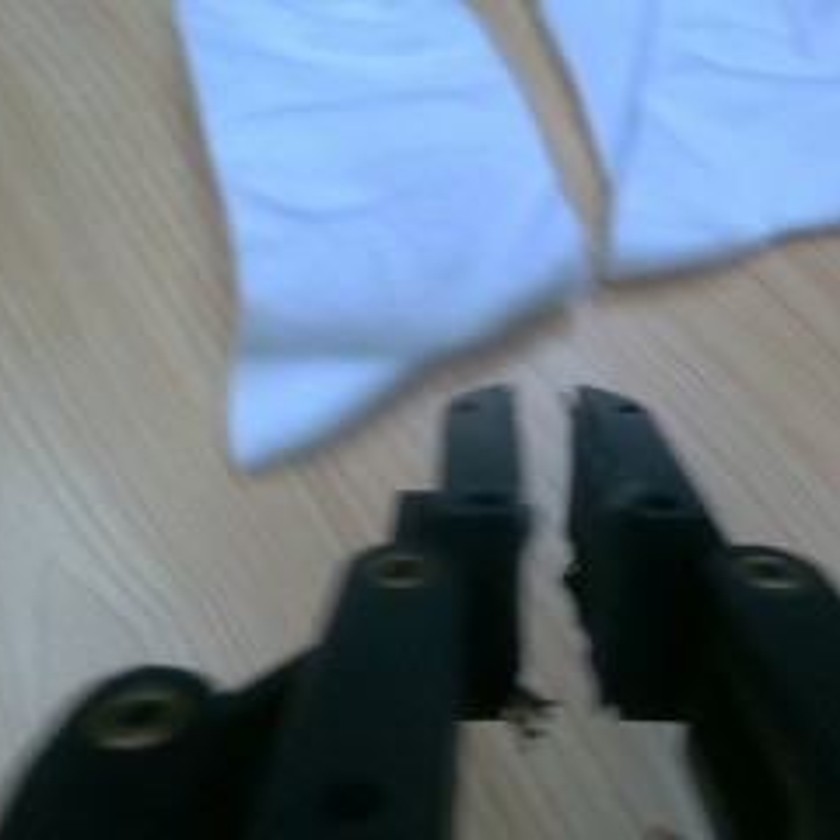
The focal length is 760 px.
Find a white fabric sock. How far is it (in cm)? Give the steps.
Location: (400, 215)
Edge pixels: (232, 232), (559, 190)
Size in the image = sqrt((559 - 232)^2 + (232 - 190)^2) = 330 px
Actual size ≈ 8.2 cm
Depth = focal length * actual size / size in the image = 760 * 8.2 / 330 = 18.9 cm
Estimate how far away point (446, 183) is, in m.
0.195
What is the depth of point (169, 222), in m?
0.194
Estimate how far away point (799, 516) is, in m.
0.175
